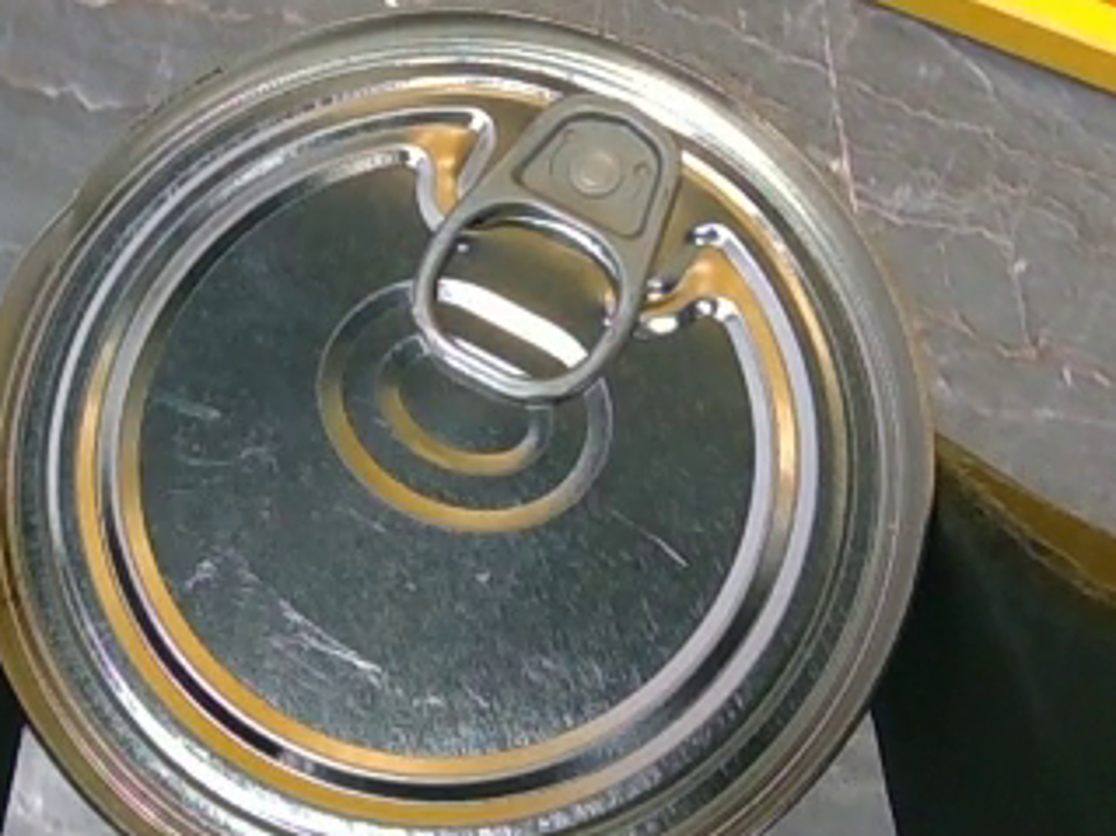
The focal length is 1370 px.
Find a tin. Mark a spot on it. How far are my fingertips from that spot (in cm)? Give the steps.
Where the fingertips would meet: at (448, 445), depth ~ 14.9 cm
Tin: at (453, 428), depth ~ 11.9 cm
Ahead = object depth - fingertip depth = 11.9 - 14.9 = -3.0 cm
Right of the fingertips ~ 0.1 cm
Down from the fingertips ~ -0.5 cm
Distance = sqrt(ahead**2 + right**2 + down**2) = sqrt((-3.0)**2 + 0.1**2 + (-0.5)**2) = 3.0 cm
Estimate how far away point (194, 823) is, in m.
0.11
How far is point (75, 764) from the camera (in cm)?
10.8
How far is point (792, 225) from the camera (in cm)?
12.4
